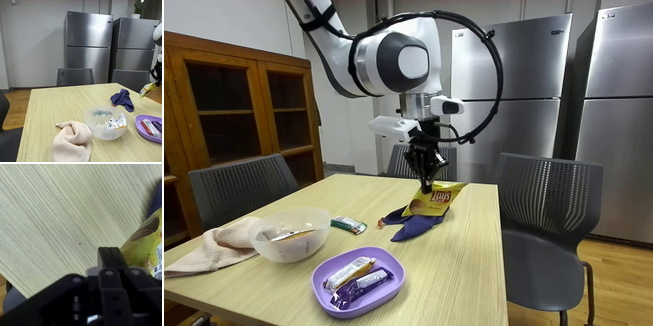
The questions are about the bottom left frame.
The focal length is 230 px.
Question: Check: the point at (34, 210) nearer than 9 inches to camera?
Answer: No

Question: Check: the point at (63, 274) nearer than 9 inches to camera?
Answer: No

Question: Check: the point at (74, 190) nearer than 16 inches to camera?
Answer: Yes

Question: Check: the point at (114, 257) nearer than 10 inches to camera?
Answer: Yes

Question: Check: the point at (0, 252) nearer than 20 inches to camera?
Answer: Yes

